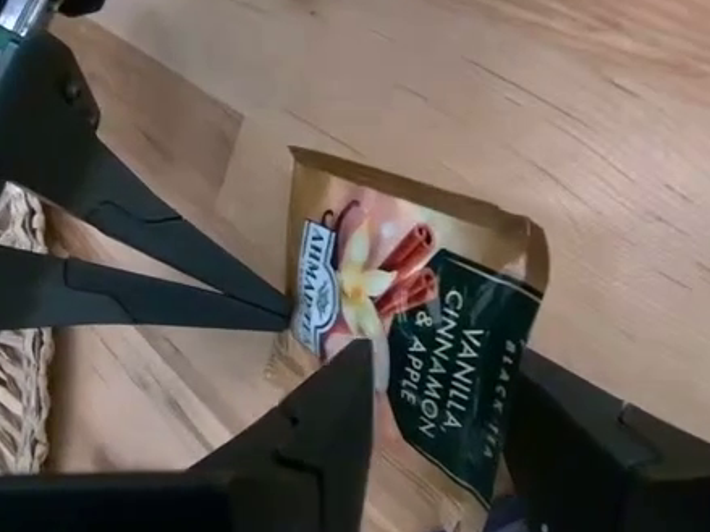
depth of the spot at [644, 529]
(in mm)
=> 52 millimetres.
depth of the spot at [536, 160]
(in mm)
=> 96 millimetres.
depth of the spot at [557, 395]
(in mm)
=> 75 millimetres.
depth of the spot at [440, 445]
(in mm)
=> 111 millimetres.
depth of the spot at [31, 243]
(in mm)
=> 213 millimetres.
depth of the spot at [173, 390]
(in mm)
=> 171 millimetres.
